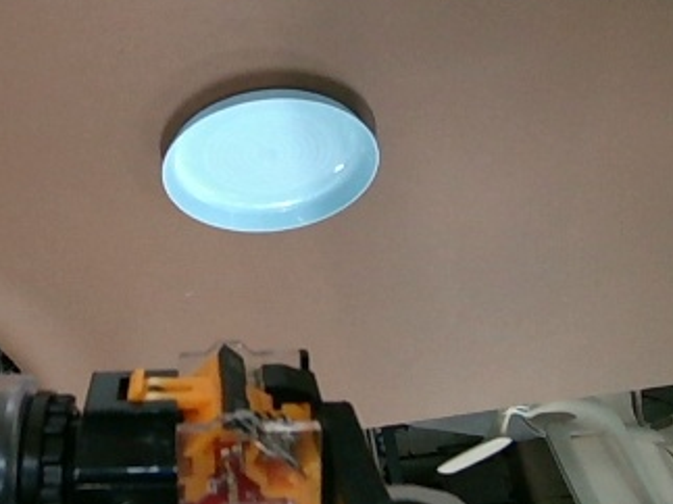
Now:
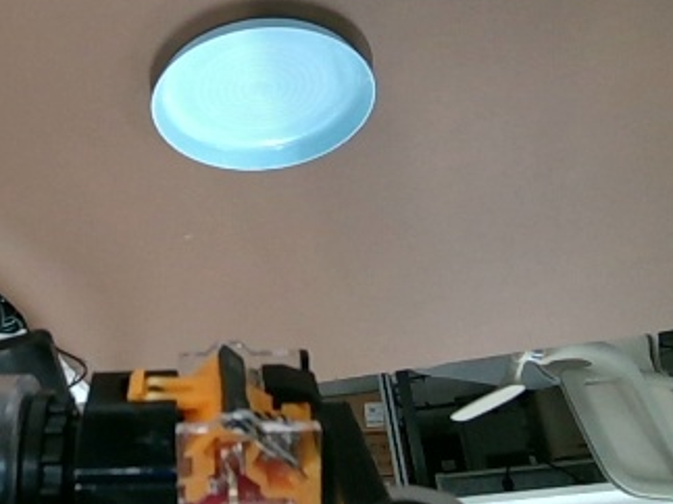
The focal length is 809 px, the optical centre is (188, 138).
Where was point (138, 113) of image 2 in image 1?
[148, 176]
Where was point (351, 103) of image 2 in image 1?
[354, 169]
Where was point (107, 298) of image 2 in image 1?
[105, 353]
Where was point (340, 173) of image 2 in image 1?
[341, 234]
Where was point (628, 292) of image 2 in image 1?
[615, 349]
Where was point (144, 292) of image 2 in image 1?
[143, 347]
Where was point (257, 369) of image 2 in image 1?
on the gripper
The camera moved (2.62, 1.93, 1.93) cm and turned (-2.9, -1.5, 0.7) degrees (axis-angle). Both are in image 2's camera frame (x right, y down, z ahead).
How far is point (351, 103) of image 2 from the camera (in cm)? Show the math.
Match in image 1: (354, 169)
Lens distortion: small
With the camera's turn undone = (354, 169) rotated by (2.9, 1.5, -0.7) degrees = (376, 126)
Shift in x = 376 - 351 = 25 px
Pixels from centre = 376 - 188 = 188 px
Depth = (focal length * move right - pixels from centre * move ahead) / shift = (809 * 2.62 - 188 * 1.93) / 25 = (2119.58 - 362.84) / 25 = 1756.74 / 25 = 70.3 cm
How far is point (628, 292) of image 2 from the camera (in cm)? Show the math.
Match in image 1: (615, 349)
Lens distortion: small
With the camera's turn undone = (615, 349) rotated by (2.9, 1.5, -0.7) degrees = (640, 303)
Shift in x = 640 - 628 = 12 px
Pixels from centre = 640 - 188 = 452 px
Depth = (focal length * move right - pixels from centre * move ahead) / shift = (809 * 2.62 - 452 * 1.93) / 12 = (2119.58 - 872.36) / 12 = 1247.22 / 12 = 103.9 cm
